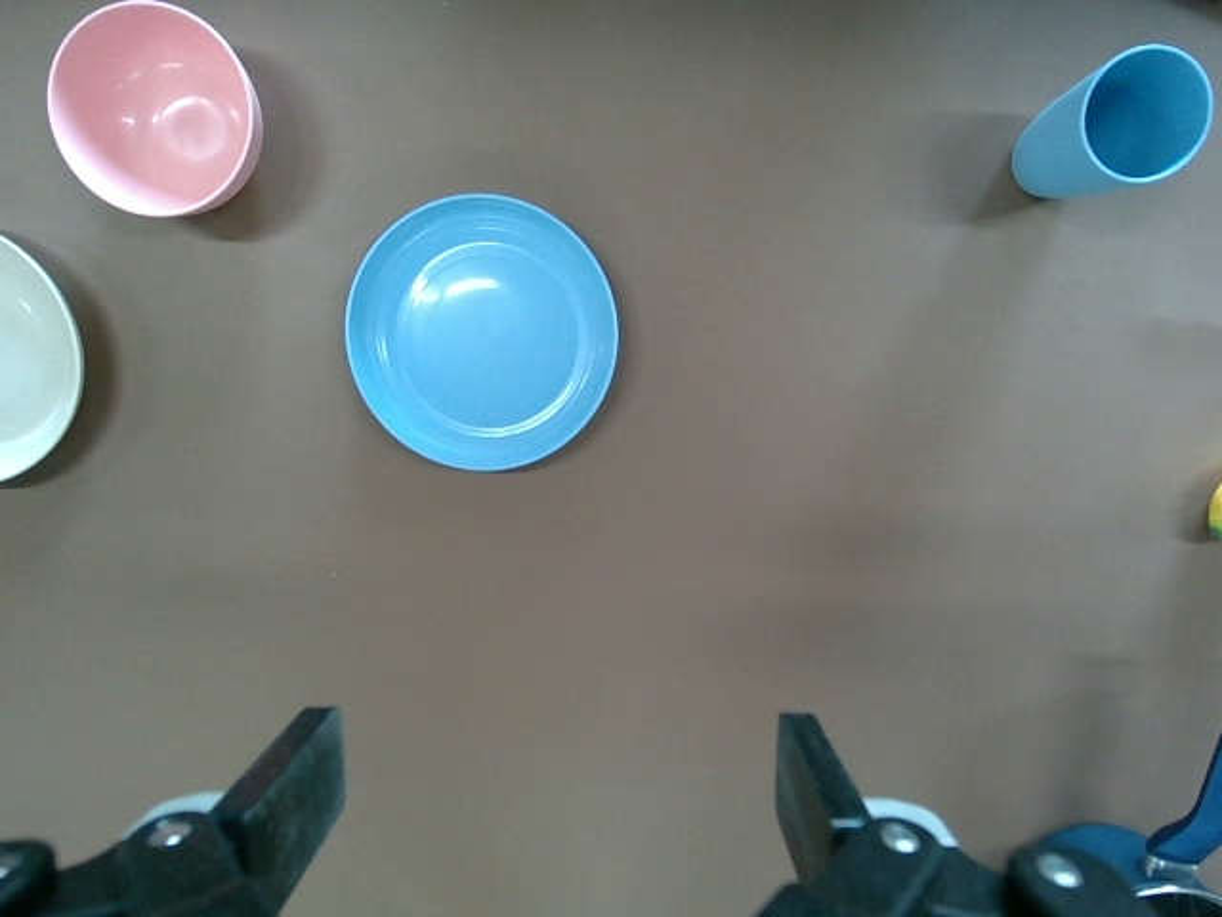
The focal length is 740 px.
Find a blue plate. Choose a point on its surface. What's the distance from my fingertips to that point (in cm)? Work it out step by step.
Where the fingertips would meet: at (567, 730), depth ≈ 16.4 cm
Blue plate: at (482, 304), depth ≈ 55.7 cm
Forward = object depth − fingertip depth = 55.7 − 16.4 = 39.3 cm
Right of the fingertips ≈ -9.0 cm
Down from the fingertips ≈ -17.8 cm
Straight-line distance = √(forward² + right² + down²) = √(39.3² + (-9.0)² + (-17.8)²) = 44.1 cm
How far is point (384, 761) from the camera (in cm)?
61.3
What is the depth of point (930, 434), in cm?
57.1
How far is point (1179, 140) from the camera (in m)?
0.467
